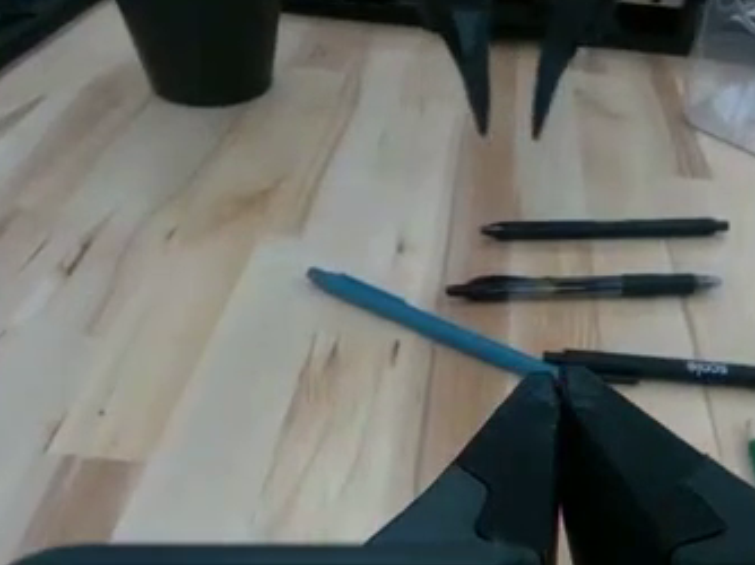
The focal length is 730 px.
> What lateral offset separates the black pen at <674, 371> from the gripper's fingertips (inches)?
2.9 in right
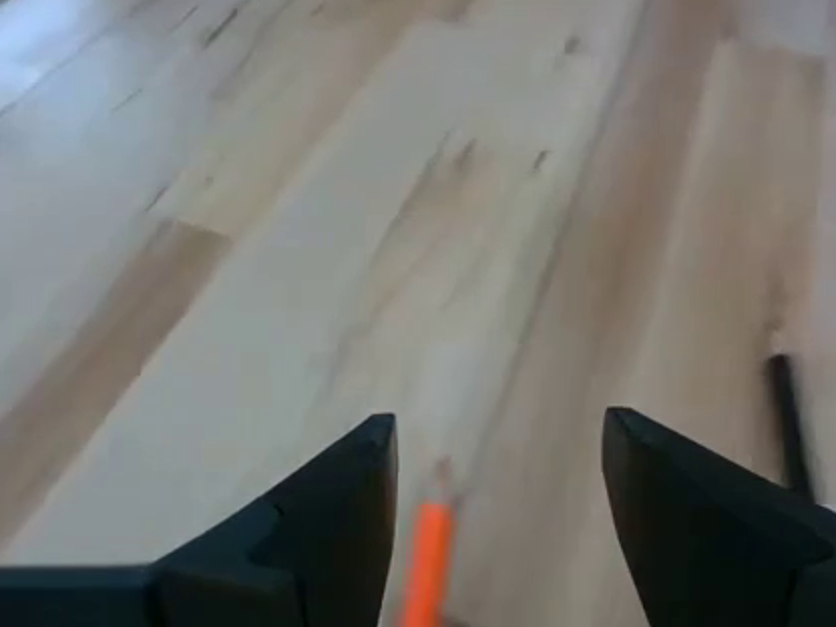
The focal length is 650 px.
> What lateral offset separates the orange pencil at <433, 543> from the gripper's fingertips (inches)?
0.4 in left
